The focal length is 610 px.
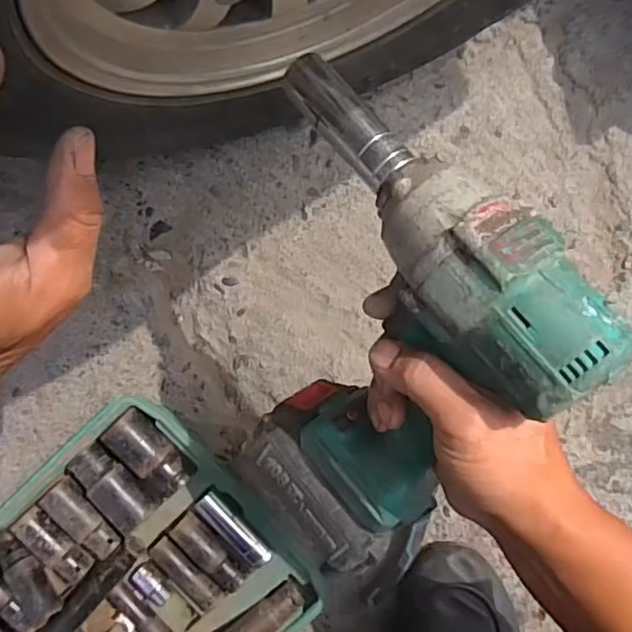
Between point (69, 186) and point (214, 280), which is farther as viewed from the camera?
point (214, 280)

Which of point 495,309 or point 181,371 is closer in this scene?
point 495,309

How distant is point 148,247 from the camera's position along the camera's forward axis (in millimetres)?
544

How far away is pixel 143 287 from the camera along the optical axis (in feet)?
1.795

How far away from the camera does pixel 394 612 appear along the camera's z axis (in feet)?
1.742

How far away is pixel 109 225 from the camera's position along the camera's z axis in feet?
1.757

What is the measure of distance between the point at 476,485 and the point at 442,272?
102 mm

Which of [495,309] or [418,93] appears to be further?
[418,93]

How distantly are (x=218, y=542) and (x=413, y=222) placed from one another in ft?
1.222

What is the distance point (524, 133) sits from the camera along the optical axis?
20.81 inches

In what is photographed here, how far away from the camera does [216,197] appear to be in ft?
1.763

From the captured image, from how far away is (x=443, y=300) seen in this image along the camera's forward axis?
0.870ft

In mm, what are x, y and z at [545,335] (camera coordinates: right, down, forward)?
(91, 8, 246)

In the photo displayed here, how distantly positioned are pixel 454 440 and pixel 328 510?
0.129 meters

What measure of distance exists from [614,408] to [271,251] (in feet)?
1.069

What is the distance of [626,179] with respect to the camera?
1.722 ft

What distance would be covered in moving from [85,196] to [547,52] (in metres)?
0.441

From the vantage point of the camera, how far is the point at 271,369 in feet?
1.789

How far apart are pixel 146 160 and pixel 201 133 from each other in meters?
0.054

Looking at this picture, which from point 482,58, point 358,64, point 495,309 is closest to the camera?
point 495,309

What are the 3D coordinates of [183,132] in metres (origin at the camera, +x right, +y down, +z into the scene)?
(-0.115, -0.157, 0.529)

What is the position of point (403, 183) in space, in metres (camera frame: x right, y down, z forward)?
(0.038, -0.058, 0.275)

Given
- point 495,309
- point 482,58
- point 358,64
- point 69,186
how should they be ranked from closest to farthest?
point 69,186
point 495,309
point 358,64
point 482,58
